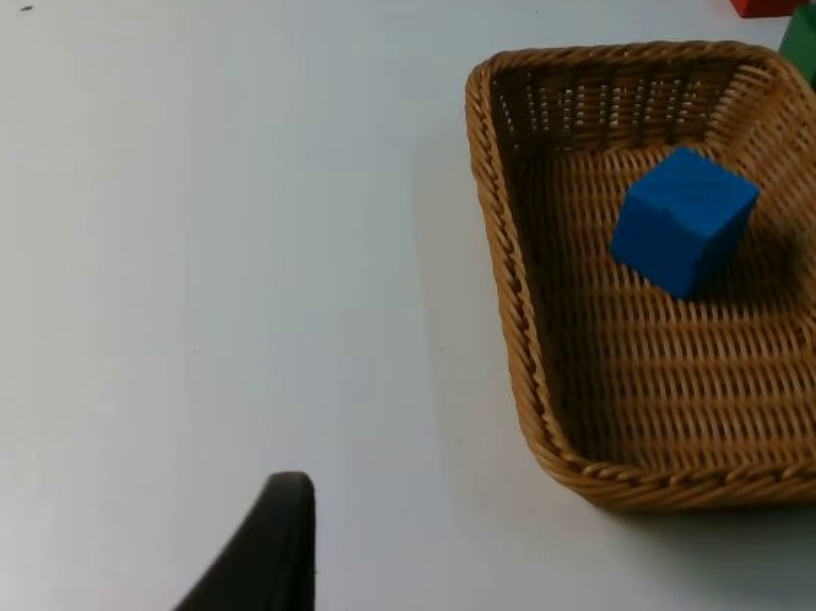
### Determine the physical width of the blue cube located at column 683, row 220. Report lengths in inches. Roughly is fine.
That'd be about 3 inches.

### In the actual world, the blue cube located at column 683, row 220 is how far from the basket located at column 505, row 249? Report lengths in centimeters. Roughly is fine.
My estimate is 9 centimeters.

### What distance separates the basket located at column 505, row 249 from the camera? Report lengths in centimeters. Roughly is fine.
Depth: 45 centimeters.

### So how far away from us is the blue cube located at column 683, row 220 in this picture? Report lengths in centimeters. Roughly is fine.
I'd estimate 46 centimeters.

